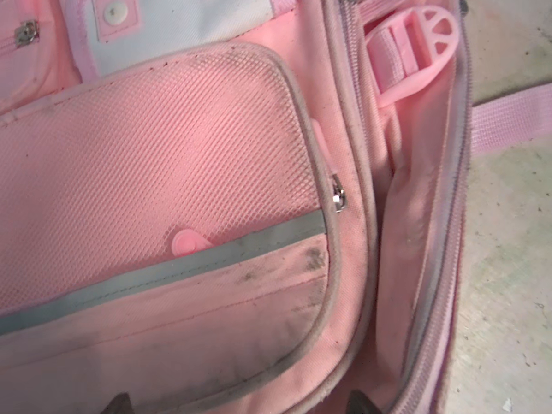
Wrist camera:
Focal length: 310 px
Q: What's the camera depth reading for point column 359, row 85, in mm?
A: 140 millimetres.
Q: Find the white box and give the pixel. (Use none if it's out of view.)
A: none
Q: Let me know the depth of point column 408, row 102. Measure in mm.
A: 145 millimetres.
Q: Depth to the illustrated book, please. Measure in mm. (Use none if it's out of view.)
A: none
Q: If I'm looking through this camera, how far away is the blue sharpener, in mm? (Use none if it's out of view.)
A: none
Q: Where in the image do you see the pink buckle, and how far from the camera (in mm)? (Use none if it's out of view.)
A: column 424, row 45, 138 millimetres
